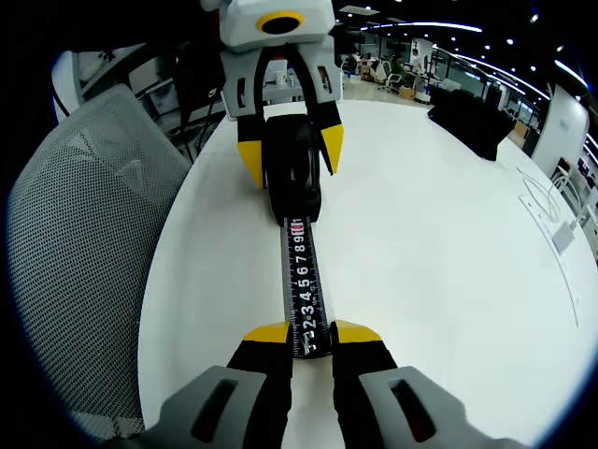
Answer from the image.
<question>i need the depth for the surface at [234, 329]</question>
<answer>Depth: 0.124 metres.</answer>
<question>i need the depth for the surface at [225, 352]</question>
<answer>Depth: 0.112 metres.</answer>
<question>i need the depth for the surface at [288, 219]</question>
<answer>Depth: 0.173 metres.</answer>
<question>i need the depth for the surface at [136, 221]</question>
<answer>Depth: 0.174 metres.</answer>
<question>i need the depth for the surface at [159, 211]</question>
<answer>Depth: 0.212 metres.</answer>
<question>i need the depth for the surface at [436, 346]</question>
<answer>Depth: 0.106 metres.</answer>
